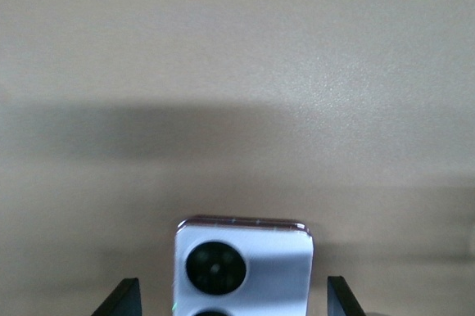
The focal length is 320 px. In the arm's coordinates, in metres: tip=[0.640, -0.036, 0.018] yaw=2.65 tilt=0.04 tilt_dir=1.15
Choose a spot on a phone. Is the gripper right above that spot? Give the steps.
Phone: at (242, 285)
Spot straight below the gripper: (234, 275)
Offset right in the image ≈ 0.004 m
Offset up in the image ≈ -0.006 m
Image right, in the arm's axes = (cos(yaw), sin(yaw)) = (cos(2.65), sin(2.65)) = (-0.882, 0.472)
Image up, in the arm's axes = (-sin(yaw), cos(yaw)) = (-0.472, -0.882)
Move = offset right × image right + offset up × image up = 0.004 × (-0.882, 0.472) + (-0.006) × (-0.472, -0.882) = (-0.001, 0.007) m
New position = tip + move = (0.640, -0.036) + (-0.001, 0.007) = (0.639, -0.029) m
Distance to move = √((-0.001)² + 0.007²) = 0.007 m
Lined up (within 0.02 m)? 0.007 < 0.02, so yes
